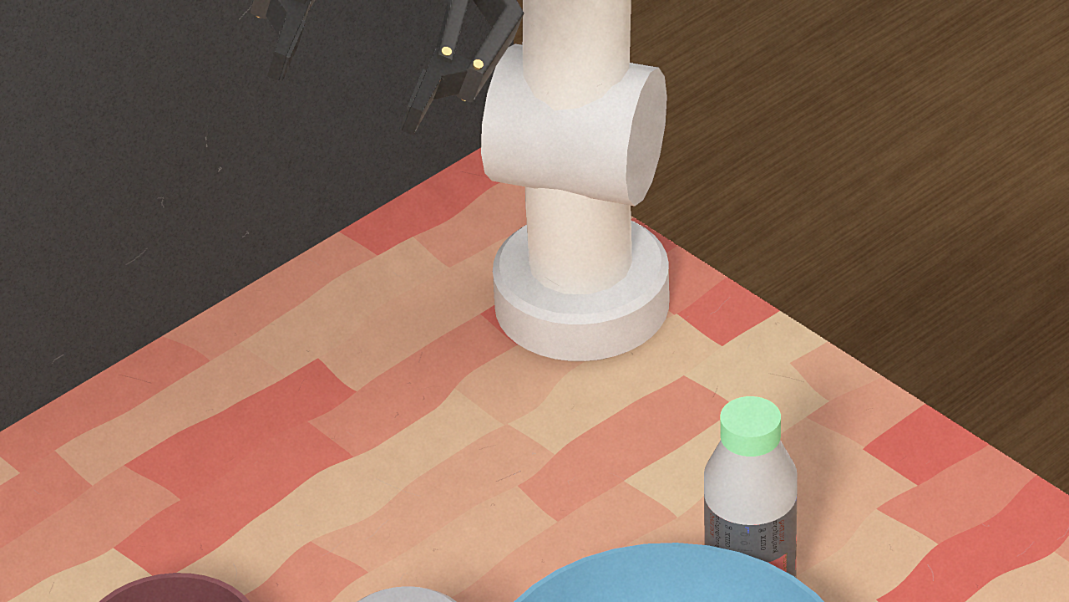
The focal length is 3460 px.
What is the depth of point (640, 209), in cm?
355.4
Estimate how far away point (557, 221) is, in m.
1.90
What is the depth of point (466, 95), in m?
1.54
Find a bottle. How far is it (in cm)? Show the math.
Position in the image: (752, 486)
Endpoints: (750, 396), (750, 555)
Span in pixels = 555 - 396 = 159 px
Physical span: about 8.2 cm
Distance = focal length * physical span / span in pixels = 3460 * 8.2 / 159 = 178.4 cm
